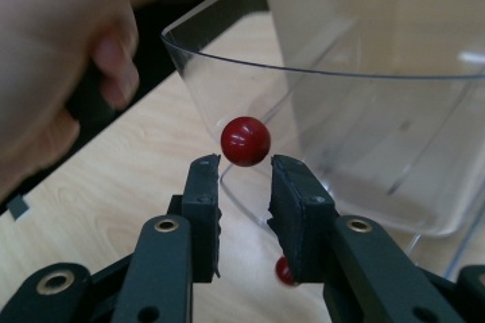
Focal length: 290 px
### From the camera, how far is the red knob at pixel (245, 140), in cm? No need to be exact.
Somewhere near 9 cm.

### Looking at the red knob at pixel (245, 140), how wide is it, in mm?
Roughly 16 mm.

